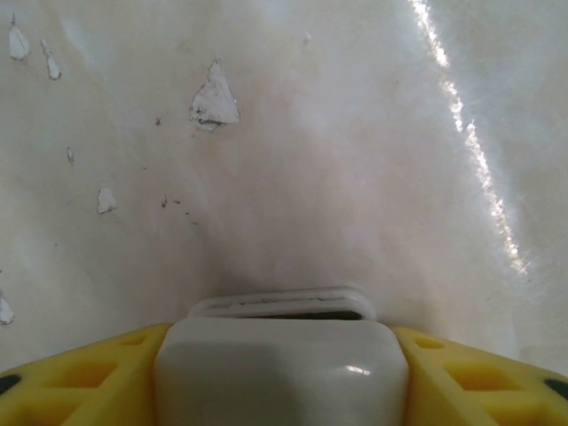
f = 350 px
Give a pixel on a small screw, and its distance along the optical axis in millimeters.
I don't see the small screw anywhere in the frame.
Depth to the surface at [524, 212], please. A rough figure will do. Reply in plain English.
Its depth is about 86 millimeters.
